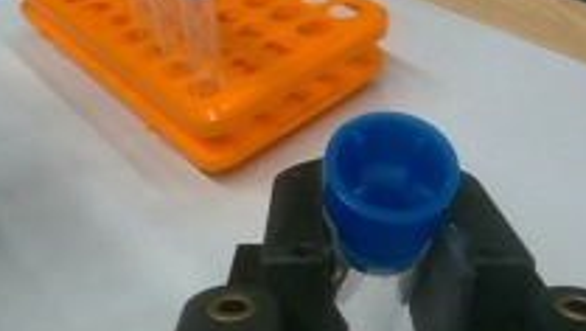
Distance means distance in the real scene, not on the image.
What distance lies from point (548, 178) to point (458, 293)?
231mm

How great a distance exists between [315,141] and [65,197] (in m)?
0.130

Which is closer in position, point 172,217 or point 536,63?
point 172,217

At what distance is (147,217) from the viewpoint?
294mm

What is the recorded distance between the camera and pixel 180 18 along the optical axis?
267 mm

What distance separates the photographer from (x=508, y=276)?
0.073m

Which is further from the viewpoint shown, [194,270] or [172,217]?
[172,217]

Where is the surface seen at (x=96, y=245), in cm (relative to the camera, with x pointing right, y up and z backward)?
(-9.1, -3.7, -28.4)

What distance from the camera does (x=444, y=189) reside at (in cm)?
8.1

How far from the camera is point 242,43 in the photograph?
12.16 inches

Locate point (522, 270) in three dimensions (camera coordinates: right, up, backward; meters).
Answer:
(0.028, -0.013, -0.073)

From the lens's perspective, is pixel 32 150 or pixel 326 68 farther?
pixel 32 150

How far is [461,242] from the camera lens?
0.259 feet

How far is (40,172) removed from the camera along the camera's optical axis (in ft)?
1.070

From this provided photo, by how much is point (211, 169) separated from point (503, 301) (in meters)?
0.230

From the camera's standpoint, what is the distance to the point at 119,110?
0.359 m

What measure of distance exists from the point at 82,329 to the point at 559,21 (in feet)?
1.174
